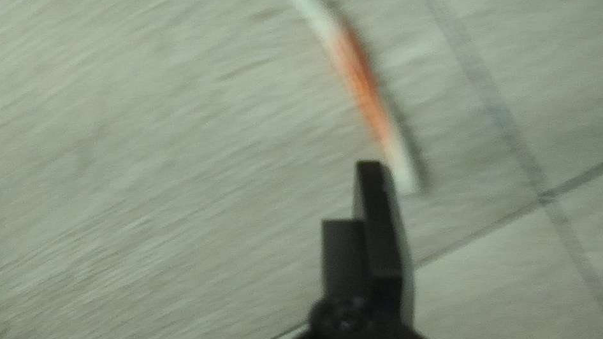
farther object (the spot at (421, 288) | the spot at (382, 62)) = spot at (421, 288)
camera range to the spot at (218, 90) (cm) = 29
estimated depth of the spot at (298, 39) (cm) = 28
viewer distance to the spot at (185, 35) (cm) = 28
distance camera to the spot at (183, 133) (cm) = 30
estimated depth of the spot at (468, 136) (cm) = 32
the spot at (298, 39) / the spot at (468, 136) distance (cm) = 9
